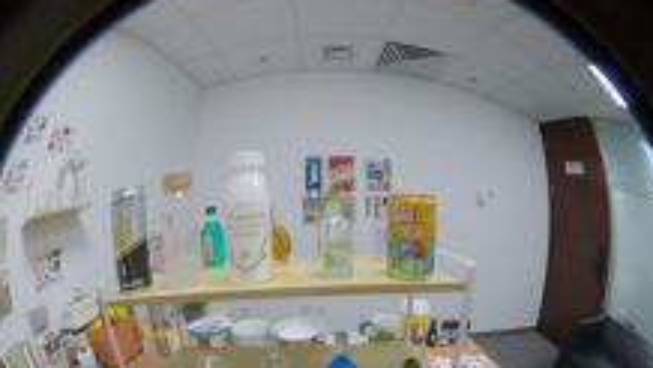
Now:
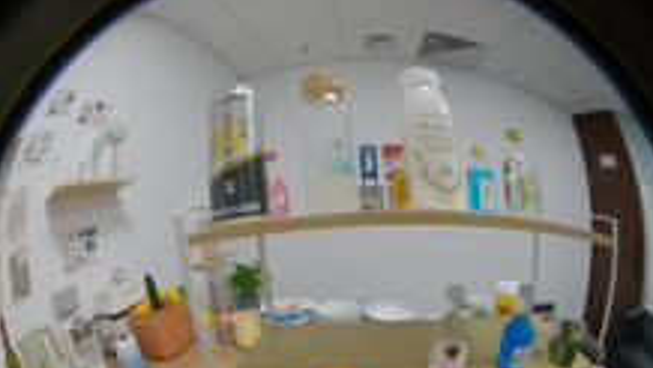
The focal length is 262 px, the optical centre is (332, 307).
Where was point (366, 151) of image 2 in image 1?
[312, 162]
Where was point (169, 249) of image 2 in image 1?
hidden
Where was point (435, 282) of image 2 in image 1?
hidden
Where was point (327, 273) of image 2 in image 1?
hidden
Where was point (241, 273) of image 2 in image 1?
hidden
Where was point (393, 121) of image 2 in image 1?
[342, 132]
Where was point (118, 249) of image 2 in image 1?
[79, 267]
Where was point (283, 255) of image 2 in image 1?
hidden
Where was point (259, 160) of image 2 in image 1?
[140, 247]
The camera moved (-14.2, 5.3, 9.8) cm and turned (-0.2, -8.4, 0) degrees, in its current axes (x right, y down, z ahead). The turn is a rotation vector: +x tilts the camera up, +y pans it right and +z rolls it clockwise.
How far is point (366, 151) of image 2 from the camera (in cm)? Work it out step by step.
In image 1: (312, 162)
Lens distortion: too large to triangulate
Depth ~ 171.6 cm
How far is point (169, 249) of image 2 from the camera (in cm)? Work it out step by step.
In image 1: hidden, so can't triangulate
Depth ~ 110.7 cm
